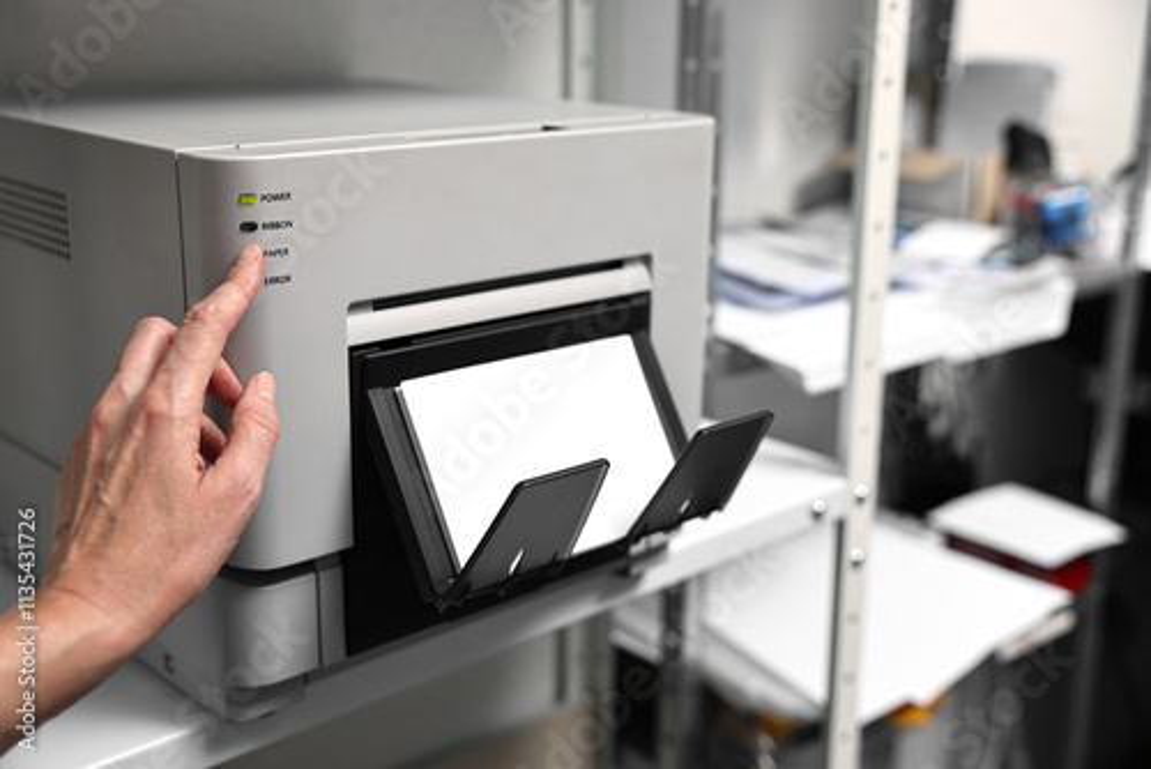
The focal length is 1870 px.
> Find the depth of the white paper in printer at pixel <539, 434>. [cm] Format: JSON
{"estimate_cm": 100.2}
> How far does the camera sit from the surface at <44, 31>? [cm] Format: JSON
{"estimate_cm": 117.4}
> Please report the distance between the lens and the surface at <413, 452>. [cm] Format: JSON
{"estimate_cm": 94.9}
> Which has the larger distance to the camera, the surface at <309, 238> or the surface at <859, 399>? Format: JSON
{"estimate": "surface at <859, 399>"}
